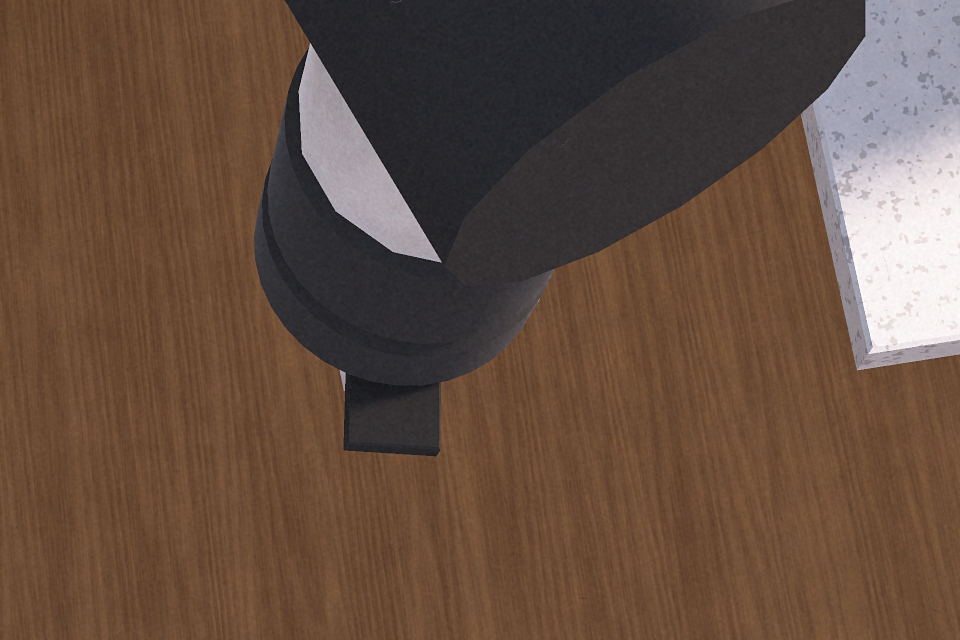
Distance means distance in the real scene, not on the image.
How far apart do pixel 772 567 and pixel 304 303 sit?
119.9cm

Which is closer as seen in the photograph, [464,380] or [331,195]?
[331,195]

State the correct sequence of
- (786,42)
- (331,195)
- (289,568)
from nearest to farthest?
(786,42), (331,195), (289,568)

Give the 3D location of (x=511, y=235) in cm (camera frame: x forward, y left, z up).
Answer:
(32.4, -0.5, 1.4)

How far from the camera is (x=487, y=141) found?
0.295 meters

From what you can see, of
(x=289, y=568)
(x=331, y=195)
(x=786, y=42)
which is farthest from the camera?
(x=289, y=568)

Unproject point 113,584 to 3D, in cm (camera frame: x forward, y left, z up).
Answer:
(157.7, 30.4, -21.9)

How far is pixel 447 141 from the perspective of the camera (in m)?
0.301

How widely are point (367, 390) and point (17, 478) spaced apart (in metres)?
1.218

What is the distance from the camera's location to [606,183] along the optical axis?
326 mm

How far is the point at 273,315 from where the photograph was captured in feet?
5.381

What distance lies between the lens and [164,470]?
1.603 m

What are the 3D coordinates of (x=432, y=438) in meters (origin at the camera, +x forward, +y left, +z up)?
(0.445, 0.011, -0.028)

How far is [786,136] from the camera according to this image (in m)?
1.680

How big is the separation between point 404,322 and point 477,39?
126mm

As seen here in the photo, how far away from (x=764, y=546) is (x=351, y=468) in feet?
1.151

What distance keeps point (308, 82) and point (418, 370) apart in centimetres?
8.4

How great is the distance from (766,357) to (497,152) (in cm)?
135.2

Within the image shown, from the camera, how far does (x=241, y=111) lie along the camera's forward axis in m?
1.694

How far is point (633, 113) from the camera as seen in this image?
0.987 feet

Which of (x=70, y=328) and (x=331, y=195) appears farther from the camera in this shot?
(x=70, y=328)

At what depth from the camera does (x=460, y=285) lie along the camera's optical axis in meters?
0.392

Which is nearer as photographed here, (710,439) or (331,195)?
(331,195)
